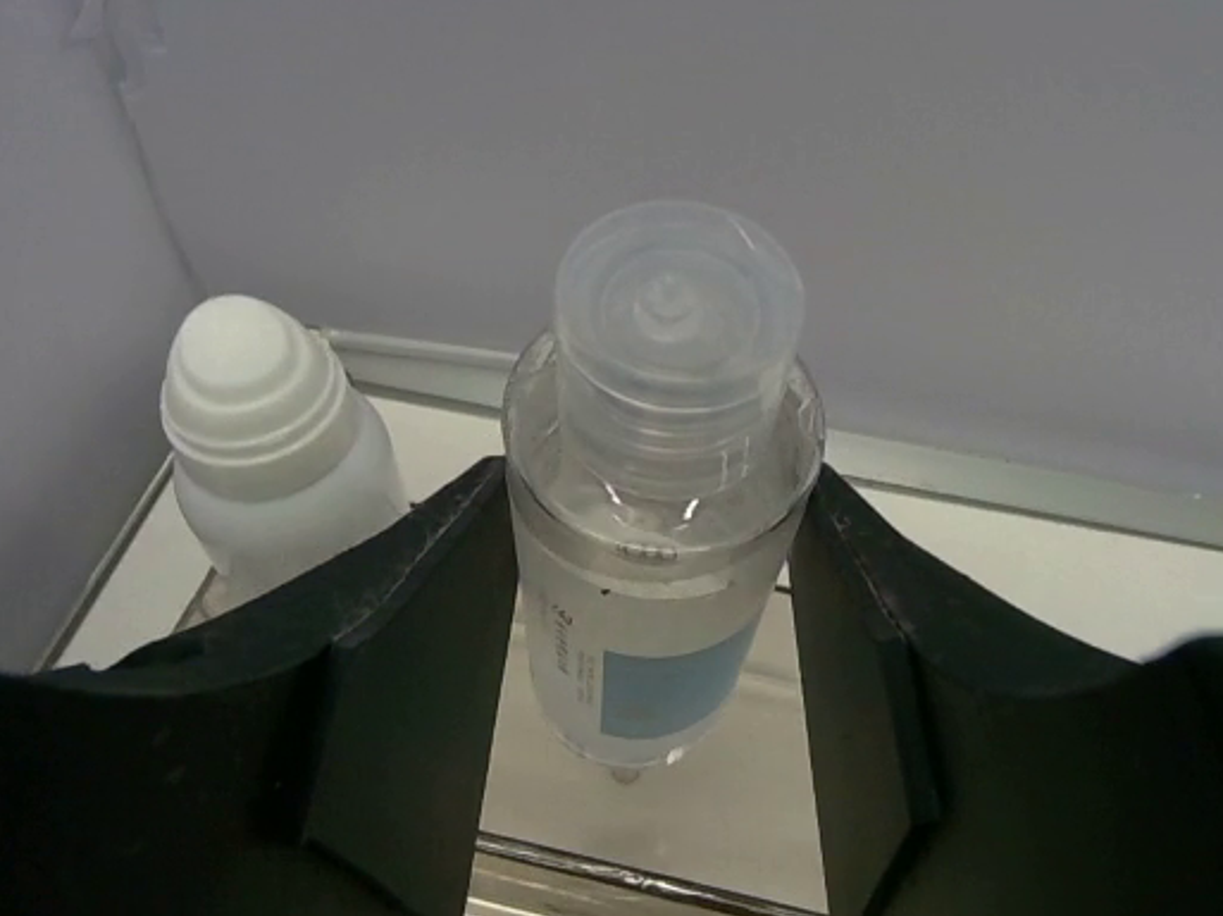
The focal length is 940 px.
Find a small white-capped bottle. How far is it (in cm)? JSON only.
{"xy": [661, 413], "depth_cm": 8.8}
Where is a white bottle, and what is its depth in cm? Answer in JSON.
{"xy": [284, 480], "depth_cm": 18.1}
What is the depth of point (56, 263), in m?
0.307
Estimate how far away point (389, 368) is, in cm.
38.7
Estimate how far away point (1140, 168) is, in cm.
26.7
